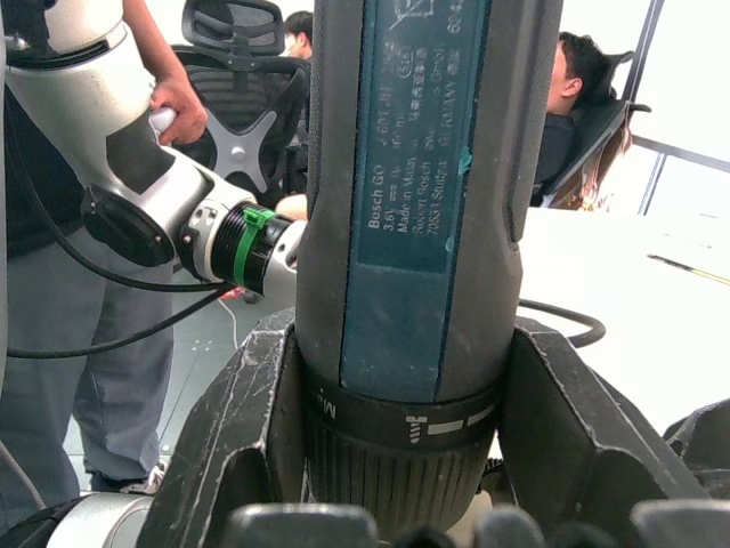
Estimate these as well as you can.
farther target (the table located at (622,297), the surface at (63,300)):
The surface at (63,300).
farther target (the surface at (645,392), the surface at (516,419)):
The surface at (645,392).
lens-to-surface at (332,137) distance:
6 cm.
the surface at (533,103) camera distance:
6 cm.
